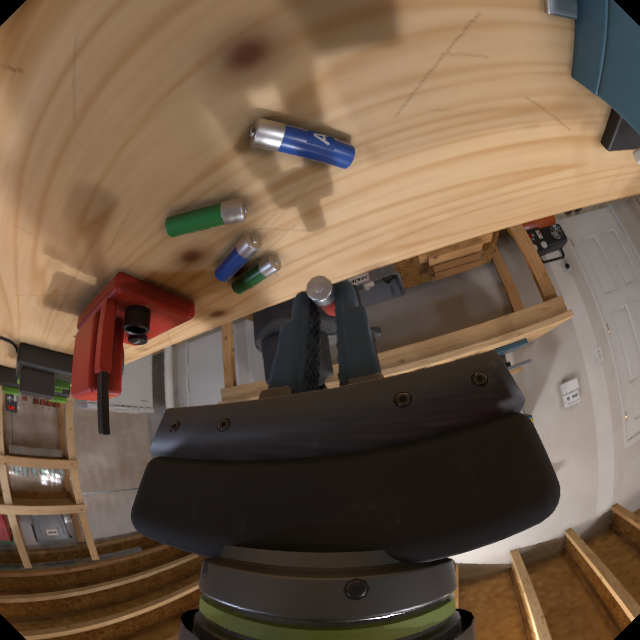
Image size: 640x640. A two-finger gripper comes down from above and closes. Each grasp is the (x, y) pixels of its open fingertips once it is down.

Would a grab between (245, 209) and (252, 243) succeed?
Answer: No

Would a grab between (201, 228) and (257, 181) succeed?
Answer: No

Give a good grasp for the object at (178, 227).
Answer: [[197, 192], [215, 229]]

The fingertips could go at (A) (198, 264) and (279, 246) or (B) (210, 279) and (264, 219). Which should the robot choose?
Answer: B

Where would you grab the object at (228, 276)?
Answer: [[211, 273], [268, 233]]

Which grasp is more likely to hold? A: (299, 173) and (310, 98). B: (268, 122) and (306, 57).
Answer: A

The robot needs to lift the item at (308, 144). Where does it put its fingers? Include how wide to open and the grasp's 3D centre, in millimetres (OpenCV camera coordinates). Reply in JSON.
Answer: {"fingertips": [[288, 164], [319, 107]], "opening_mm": 36, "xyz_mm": [-8, -87, 103]}

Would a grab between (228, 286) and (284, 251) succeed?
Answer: Yes

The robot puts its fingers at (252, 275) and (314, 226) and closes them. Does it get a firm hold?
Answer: No

